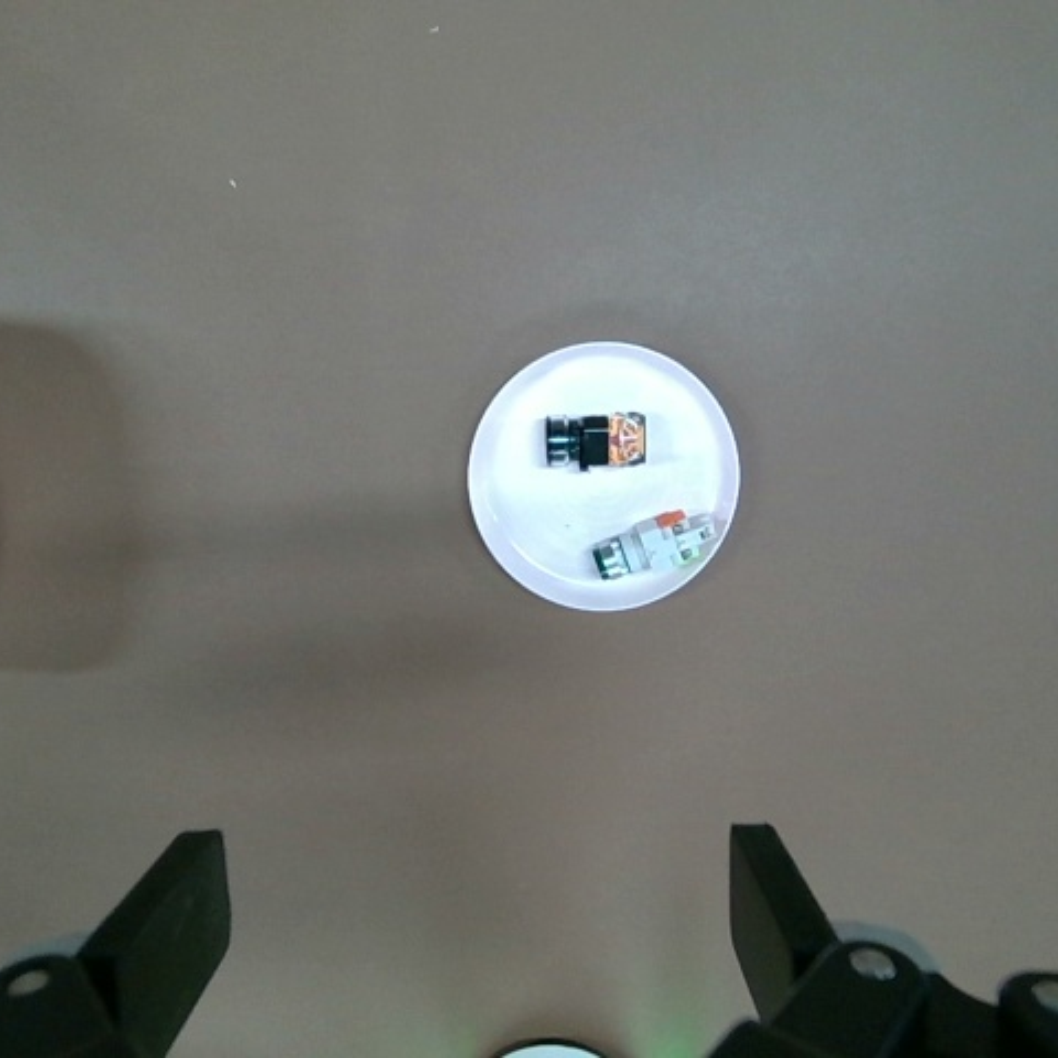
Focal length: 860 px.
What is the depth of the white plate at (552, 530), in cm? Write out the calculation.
Real size ≈ 18.5 cm
Opposite edges: (468, 477), (739, 477)
Size in pixels = 739 - 468 = 271 px
Depth = focal length * real size / size in pixels = 860 * 18.5 / 271 = 58.7 cm
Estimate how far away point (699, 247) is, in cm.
56.6
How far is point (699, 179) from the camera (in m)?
0.558
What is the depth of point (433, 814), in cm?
64.9
